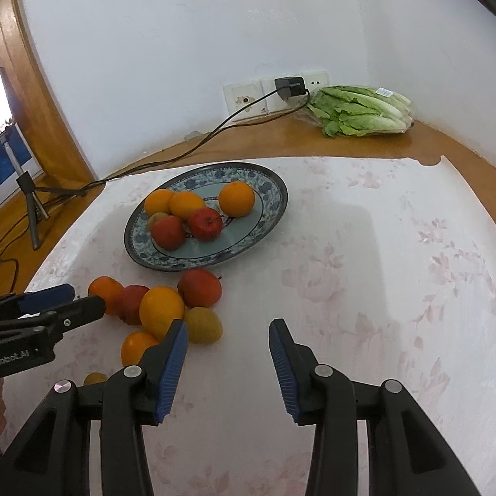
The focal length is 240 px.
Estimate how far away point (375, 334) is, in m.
0.14
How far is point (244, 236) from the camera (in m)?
0.21
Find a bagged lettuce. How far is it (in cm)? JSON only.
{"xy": [346, 110], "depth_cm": 31.9}
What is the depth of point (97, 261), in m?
0.25
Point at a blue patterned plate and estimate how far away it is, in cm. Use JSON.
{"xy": [241, 232], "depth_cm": 22.0}
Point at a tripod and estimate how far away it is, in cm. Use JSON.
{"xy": [36, 211], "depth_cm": 36.6}
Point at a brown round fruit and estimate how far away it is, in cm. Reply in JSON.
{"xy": [167, 232], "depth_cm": 21.0}
